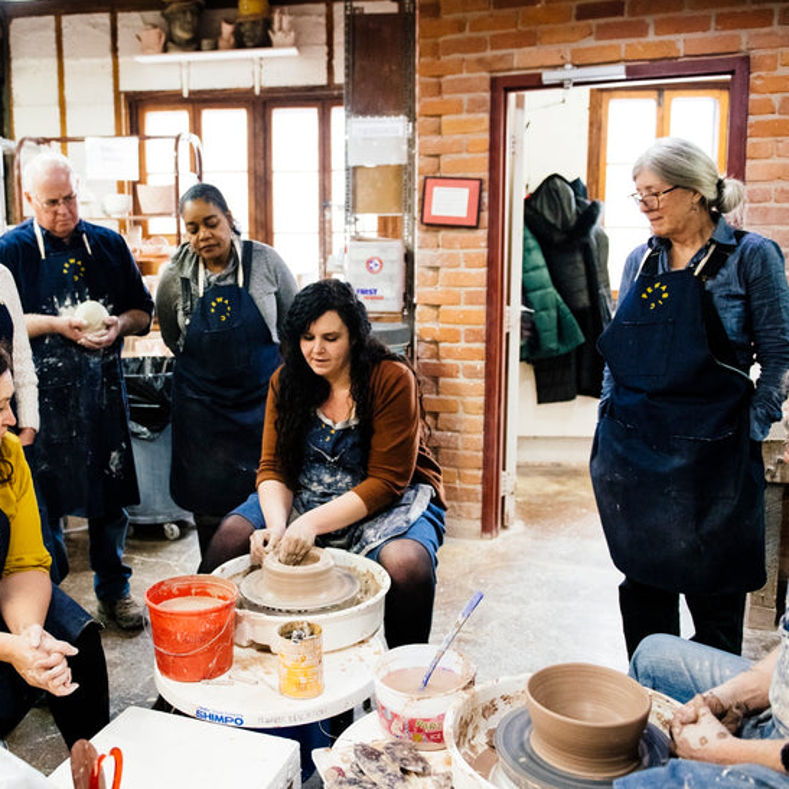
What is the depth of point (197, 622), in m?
1.862
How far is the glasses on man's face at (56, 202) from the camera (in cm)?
333.0
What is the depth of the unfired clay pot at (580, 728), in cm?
148.4
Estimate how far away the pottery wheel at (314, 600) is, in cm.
216.2
